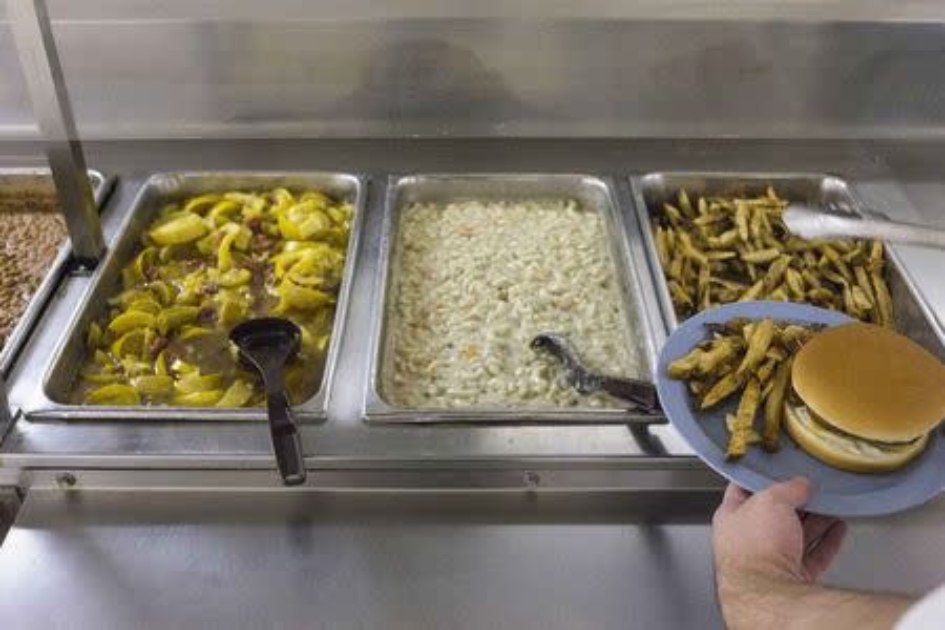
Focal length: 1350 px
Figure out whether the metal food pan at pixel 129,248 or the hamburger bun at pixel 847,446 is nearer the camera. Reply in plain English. The nearer one is the hamburger bun.
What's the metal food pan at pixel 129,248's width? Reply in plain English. It measures about 0.32 m.
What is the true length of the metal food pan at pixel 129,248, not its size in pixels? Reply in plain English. 0.49 m end to end.
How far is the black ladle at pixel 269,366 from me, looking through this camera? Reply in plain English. Roughly 1.39 m from the viewpoint.
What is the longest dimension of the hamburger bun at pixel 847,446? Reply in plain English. Roughly 0.12 m at its longest.
